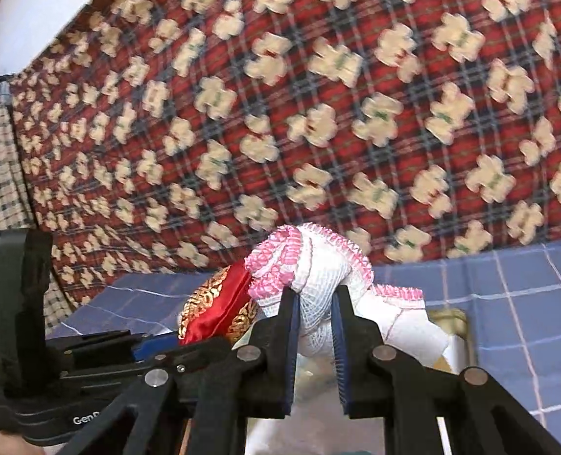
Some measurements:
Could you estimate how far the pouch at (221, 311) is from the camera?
0.179 metres.
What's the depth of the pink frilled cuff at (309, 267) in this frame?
0.122 metres.
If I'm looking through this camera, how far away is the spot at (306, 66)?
0.381 metres.
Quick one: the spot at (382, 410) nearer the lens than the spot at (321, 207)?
Yes.
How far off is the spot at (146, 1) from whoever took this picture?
0.414 metres.
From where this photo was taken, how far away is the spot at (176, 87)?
0.463 metres.
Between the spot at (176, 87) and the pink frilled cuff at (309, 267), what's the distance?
0.471 metres.
